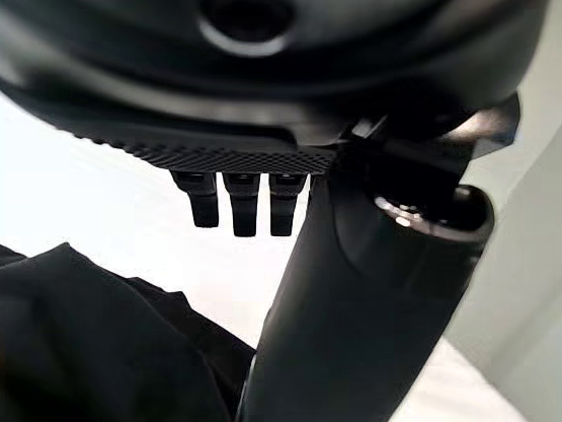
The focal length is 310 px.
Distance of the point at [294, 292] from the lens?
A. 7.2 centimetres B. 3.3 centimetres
A
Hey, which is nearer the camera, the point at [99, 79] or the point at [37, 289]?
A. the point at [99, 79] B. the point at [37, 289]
A
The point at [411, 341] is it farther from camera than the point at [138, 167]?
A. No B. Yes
A
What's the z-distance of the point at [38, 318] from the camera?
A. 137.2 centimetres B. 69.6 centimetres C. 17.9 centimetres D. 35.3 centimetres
C
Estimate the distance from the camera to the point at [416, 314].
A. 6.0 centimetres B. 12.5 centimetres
A
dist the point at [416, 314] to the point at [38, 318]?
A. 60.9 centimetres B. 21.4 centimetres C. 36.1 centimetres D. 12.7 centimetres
B
